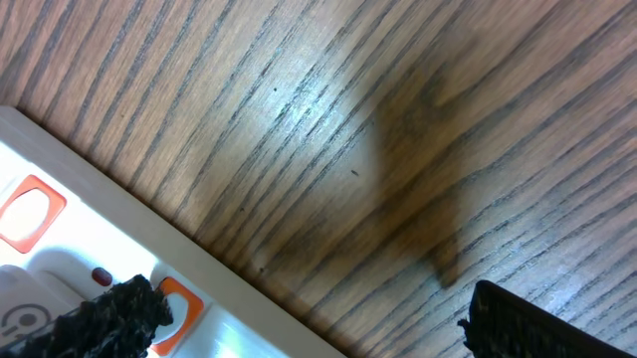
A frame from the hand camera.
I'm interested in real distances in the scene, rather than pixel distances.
How distant is the spot at pixel (552, 227) from the spot at pixel (297, 302)?
about 3.4 in

i need the depth for the spot at pixel (370, 151)
about 4.0 in

Depth of the spot at pixel (387, 303) from the viewer?
about 4.4 in

So how far is the spot at pixel (370, 151) from the spot at pixel (618, 246)?
about 3.1 in

So how far away from us is the spot at pixel (600, 30) in this picture?
about 3.3 in

